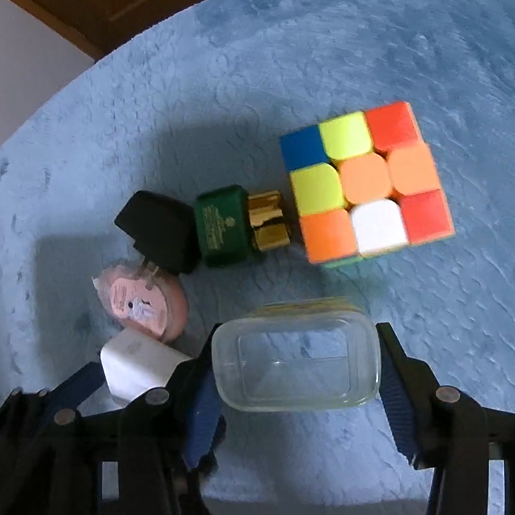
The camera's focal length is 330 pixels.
**Question:** Were the gold cap at (267, 221) swapped with the colourful puzzle cube at (368, 194), would the gold cap at (267, 221) move toward the right side of the frame?
**Answer:** yes

**Question:** To set a cup at the far right of the pair in the image, next to which object should it go, the colourful puzzle cube at (368, 194) or the gold cap at (267, 221)?
**Answer:** the colourful puzzle cube

